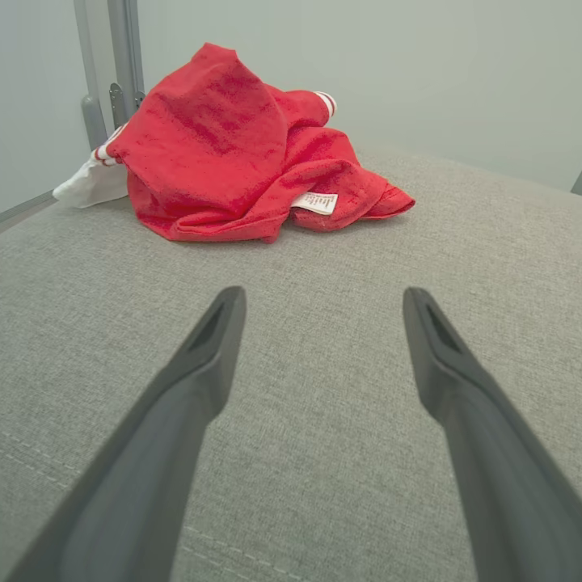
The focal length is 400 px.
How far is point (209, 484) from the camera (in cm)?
16.0
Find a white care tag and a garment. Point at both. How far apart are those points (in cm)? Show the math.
White care tag: at (318, 203), depth ≈ 27.7 cm
Garment: at (235, 160), depth ≈ 27.1 cm
Offset across the image ≈ 6.3 cm
Depth offset = 27.7 − 27.1 = 0.6 cm
Straight-line distance = √(offset across the image² + depth offset²) = √(6.3² + 0.6²) = 6.3 cm
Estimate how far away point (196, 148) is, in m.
0.267
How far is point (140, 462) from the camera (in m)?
0.064
